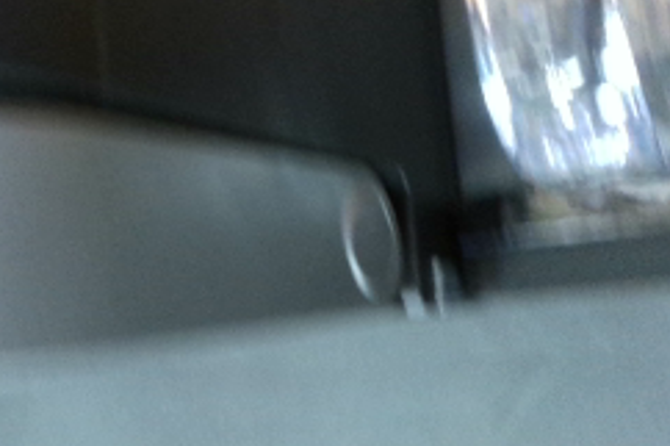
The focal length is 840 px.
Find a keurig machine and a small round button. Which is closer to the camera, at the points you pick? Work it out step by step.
Keurig machine: pixel (98, 225), depth ≈ 11.0 cm
Small round button: pixel (369, 242), depth ≈ 17.7 cm
Compare the depths: 11.0 < 17.7
Closer: keurig machine
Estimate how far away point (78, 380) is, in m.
0.55
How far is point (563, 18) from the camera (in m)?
0.16
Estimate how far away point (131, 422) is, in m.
0.52
